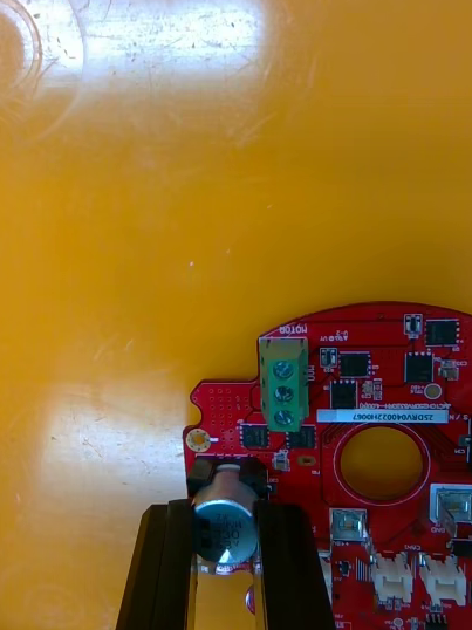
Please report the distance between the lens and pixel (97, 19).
8.7 centimetres.
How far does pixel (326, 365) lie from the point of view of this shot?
10.5 centimetres.
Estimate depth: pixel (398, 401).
10.5 centimetres.
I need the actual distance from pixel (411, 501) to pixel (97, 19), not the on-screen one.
12.5 centimetres.
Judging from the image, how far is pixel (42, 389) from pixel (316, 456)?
7.0 centimetres.
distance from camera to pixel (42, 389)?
11.5 centimetres.
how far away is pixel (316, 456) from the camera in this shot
11.1 centimetres.
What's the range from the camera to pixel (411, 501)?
11.0 centimetres.
